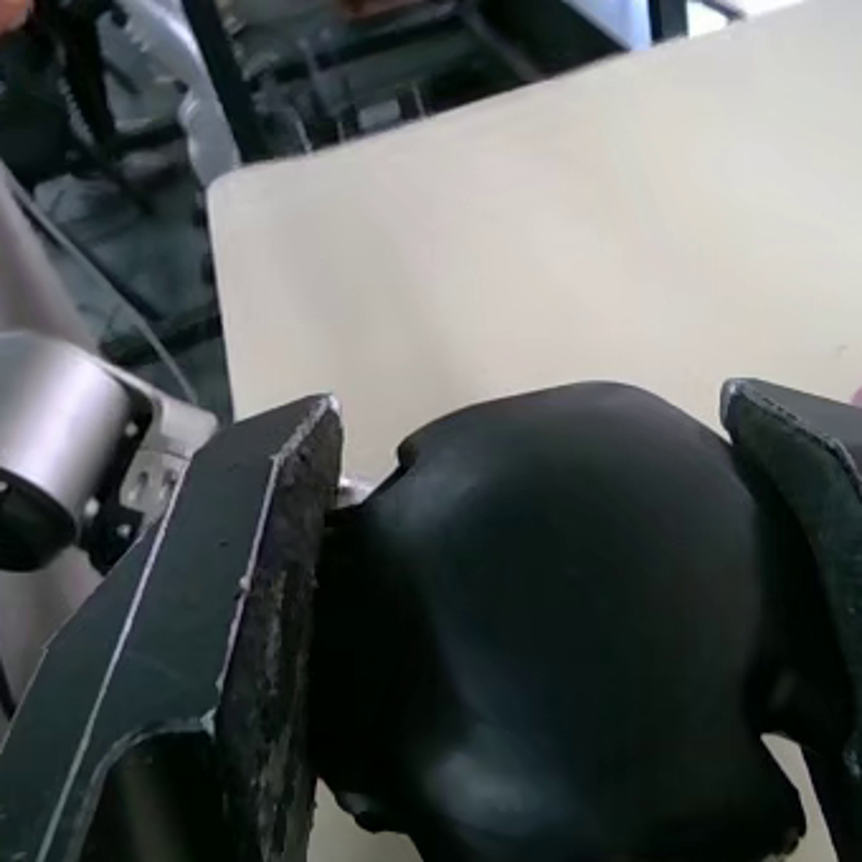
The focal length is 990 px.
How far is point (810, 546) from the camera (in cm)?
7.9
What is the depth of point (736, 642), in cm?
7.1
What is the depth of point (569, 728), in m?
0.070
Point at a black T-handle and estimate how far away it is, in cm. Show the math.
Pixel: (548, 680)
Edges: (314, 725), (808, 600)
Apparent size = √((808 − 314)² + (725 − 600)²) = 510 px
True size ≈ 4.0 cm
Distance = focal length × true size / apparent size = 990 × 4.0 / 510 = 7.8 cm
